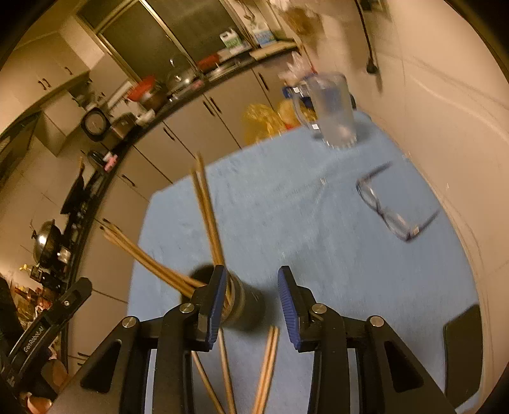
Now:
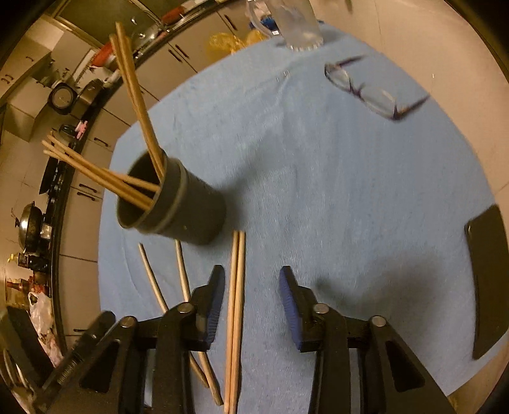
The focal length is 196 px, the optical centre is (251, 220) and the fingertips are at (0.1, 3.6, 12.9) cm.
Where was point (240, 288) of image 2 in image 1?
[271, 367]
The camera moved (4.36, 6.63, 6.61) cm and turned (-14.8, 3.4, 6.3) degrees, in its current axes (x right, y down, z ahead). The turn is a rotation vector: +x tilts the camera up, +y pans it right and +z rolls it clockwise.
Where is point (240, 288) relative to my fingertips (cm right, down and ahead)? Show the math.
In image 1: (271, 367)
Lens distortion: too large to triangulate
Estimated depth ≈ 19.2 cm
Right of the camera ≈ -1.1 cm
Down from the camera ≈ 7.0 cm
From the fingertips = (right, down, depth) - fingertips = (-1.1, 7.0, 19.2) - (0.1, 3.6, 12.9) = (-1.2, 3.4, 6.3) cm
Between the fingers? no
